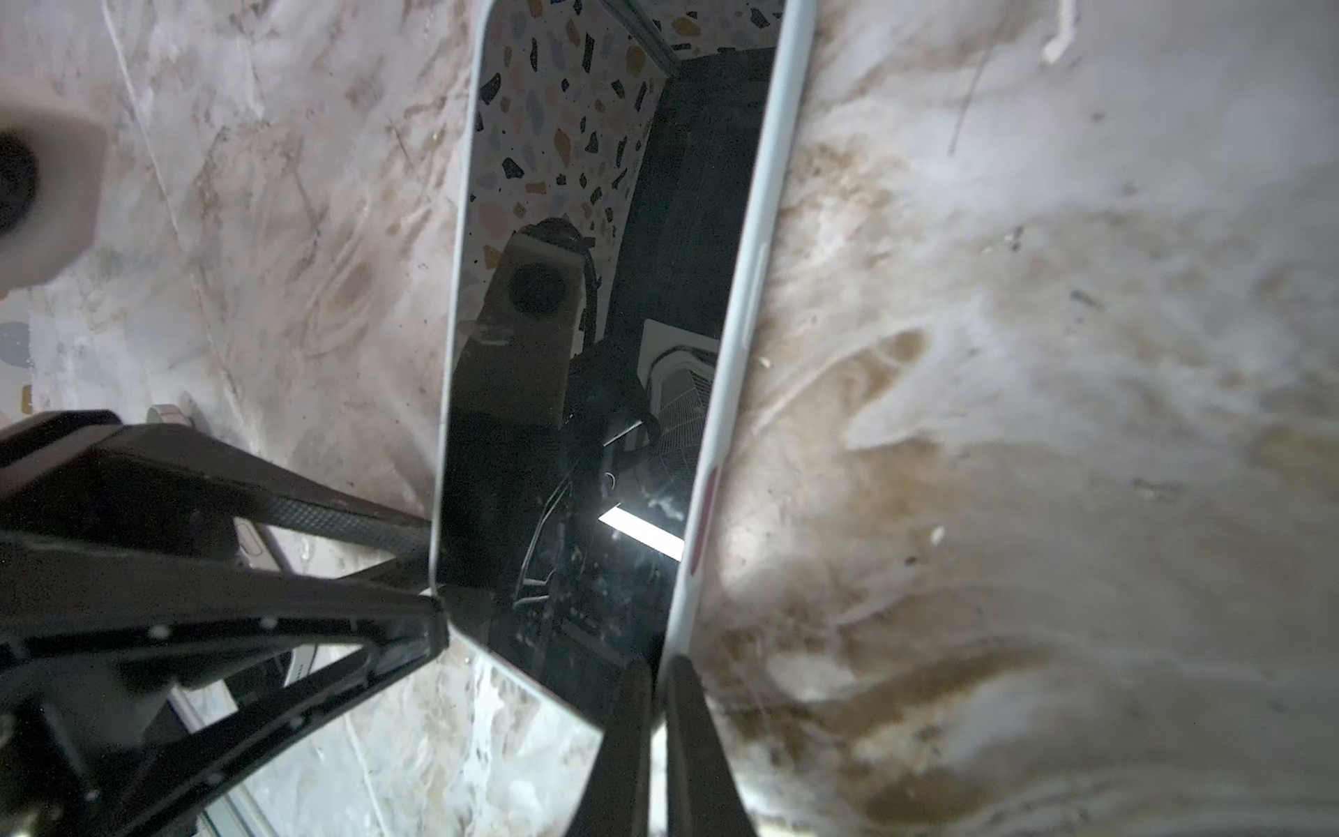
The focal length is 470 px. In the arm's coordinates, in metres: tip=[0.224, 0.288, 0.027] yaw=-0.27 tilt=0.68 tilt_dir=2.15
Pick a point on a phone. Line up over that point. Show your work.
Phone: at (634, 109)
Spot straight below the gripper: (681, 657)
Error right in the image ≈ -0.008 m
Error up in the image ≈ 0.111 m
Image right, in the arm's axes = (cos(yaw), sin(yaw)) = (cos(-0.27), sin(-0.27)) = (0.964, -0.267)
Image up, in the arm's axes = (-sin(yaw), cos(yaw)) = (0.267, 0.964)
Move = error right · image right + error up · image up = -0.008 · (0.964, -0.267) + 0.111 · (0.267, 0.964) = (0.022, 0.109) m
Target = tip + move = (0.224, 0.288) + (0.022, 0.109) = (0.246, 0.397) m
Distance to move = √(0.022² + 0.109²) = 0.111 m
Already lined up (within 0.02 m)? 0.111 ≥ 0.02, so no
